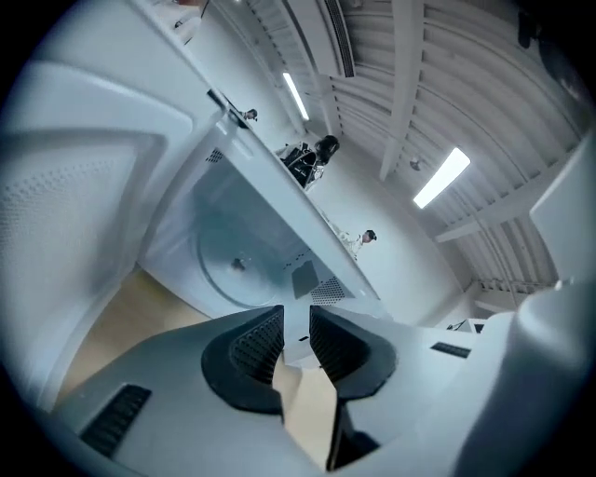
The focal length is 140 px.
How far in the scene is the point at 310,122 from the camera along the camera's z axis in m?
3.460

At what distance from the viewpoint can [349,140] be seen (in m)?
3.042

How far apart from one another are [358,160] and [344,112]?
1.141 metres

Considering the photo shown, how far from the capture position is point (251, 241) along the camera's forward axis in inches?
16.35

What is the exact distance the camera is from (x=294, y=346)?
262mm

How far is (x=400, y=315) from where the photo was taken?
2.188m

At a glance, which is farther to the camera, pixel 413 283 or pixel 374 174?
pixel 374 174

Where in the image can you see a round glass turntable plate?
[237, 268]

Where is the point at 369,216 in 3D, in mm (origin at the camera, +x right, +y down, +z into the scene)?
(1460, -461, 2712)

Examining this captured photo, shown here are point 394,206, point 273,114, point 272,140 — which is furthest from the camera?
point 272,140

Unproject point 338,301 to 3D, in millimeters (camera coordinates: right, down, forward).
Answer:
(74, 116, 242)

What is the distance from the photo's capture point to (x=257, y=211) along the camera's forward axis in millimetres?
402

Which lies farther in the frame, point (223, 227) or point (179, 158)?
point (223, 227)

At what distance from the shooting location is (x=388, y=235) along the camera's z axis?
8.248 ft

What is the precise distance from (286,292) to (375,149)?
342.7 cm

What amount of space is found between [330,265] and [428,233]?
323.8cm

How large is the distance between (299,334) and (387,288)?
283.6cm

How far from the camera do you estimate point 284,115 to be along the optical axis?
3.157 metres
